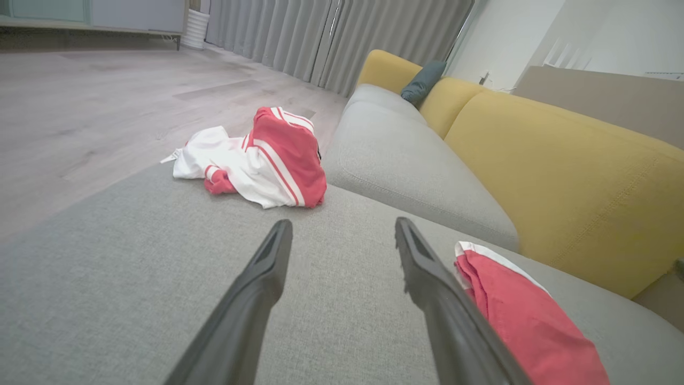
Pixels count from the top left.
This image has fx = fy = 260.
The estimated depth of the yellow backrest at pixel (561, 176) from the camera is 2 feet.
Of the garment at pixel (529, 321) and pixel (346, 33), the one in front from the camera's view is the garment at pixel (529, 321).
From the camera's viewpoint, the farther of pixel (196, 195) and pixel (406, 109) is pixel (406, 109).
distance from the garment at pixel (529, 321) to pixel (530, 20) is roughly 8 feet
